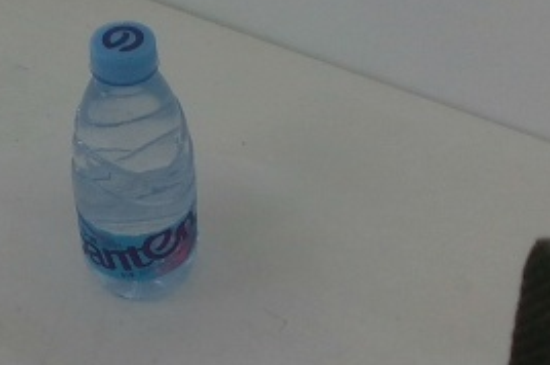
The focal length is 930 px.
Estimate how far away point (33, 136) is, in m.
0.618
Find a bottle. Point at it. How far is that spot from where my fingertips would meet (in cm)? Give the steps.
Where the fingertips would meet: at (233, 307), depth ≈ 11.9 cm
Bottle: at (134, 171), depth ≈ 44.5 cm
Forward = object depth - fingertip depth = 44.5 - 11.9 = 32.6 cm
Right of the fingertips ≈ -3.0 cm
Down from the fingertips ≈ 2.2 cm
Straight-line distance = √(forward² + right² + down²) = √(32.6² + (-3.0)² + 2.2²) = 32.8 cm
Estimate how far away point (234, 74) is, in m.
0.667
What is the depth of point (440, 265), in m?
0.544
